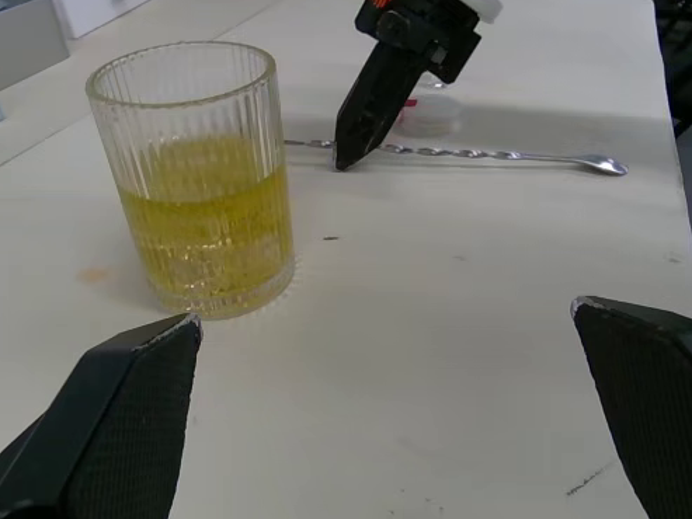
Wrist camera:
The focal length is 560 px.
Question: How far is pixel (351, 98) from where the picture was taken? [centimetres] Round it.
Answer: 31 cm

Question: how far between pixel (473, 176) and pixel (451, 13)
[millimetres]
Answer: 90 mm

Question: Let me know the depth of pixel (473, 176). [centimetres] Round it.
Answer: 32 cm

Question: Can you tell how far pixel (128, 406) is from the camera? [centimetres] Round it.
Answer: 7 cm

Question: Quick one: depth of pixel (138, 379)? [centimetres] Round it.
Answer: 7 cm

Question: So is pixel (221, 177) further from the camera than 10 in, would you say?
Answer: nope

